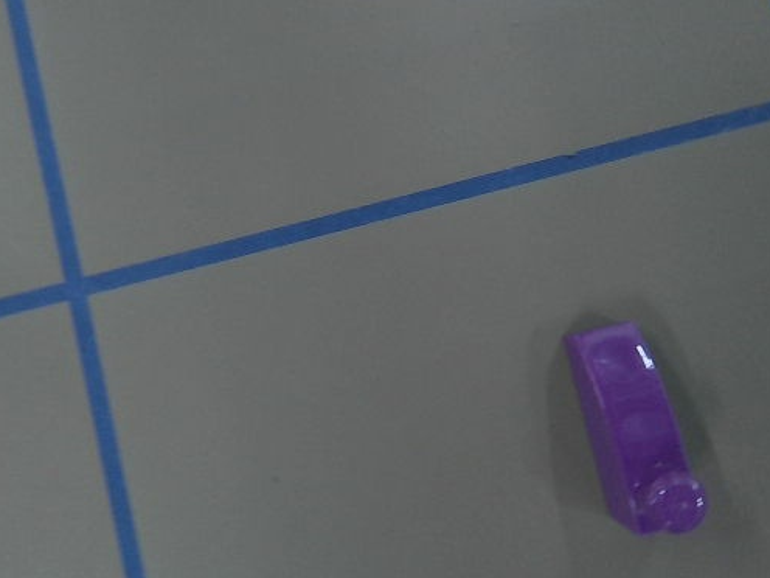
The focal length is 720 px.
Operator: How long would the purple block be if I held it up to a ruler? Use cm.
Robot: 9.8 cm
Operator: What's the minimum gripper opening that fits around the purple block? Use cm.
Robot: 4.0 cm
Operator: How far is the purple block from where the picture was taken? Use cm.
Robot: 33.6 cm
